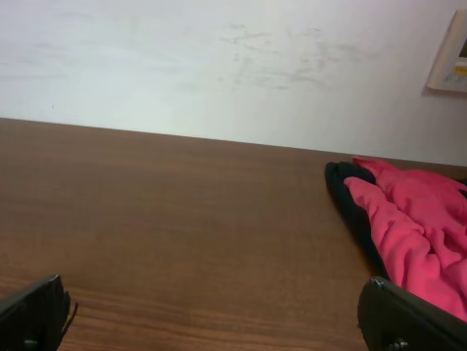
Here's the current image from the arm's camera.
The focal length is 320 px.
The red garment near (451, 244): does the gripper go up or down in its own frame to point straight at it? Down
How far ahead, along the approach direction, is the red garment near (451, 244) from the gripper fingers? About 215 millimetres
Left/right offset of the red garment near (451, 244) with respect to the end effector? Right: 263 millimetres
